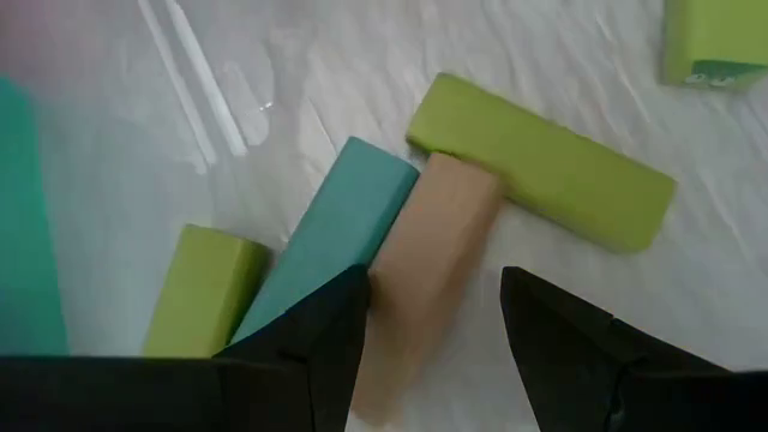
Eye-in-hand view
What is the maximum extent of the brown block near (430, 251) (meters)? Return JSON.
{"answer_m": 0.074}
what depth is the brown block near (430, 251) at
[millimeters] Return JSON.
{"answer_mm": 107}
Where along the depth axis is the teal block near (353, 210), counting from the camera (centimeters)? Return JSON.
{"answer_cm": 10.9}
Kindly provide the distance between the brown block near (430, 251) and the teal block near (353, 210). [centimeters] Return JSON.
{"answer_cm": 2.4}
